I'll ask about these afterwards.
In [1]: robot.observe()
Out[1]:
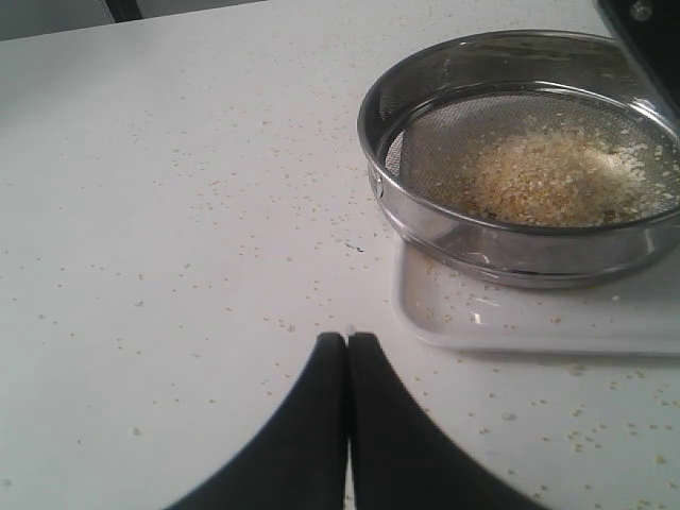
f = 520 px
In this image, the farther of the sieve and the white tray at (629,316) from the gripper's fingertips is the sieve.
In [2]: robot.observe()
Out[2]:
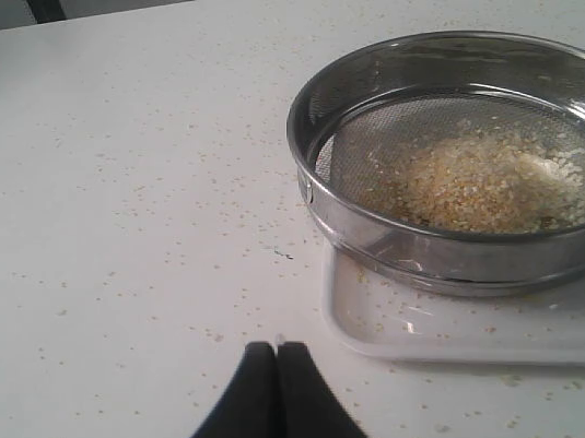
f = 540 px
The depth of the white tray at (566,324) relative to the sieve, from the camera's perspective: closer.
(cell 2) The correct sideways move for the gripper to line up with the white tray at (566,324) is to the right.
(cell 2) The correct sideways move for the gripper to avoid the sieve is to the left.
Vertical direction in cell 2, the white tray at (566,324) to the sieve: up.
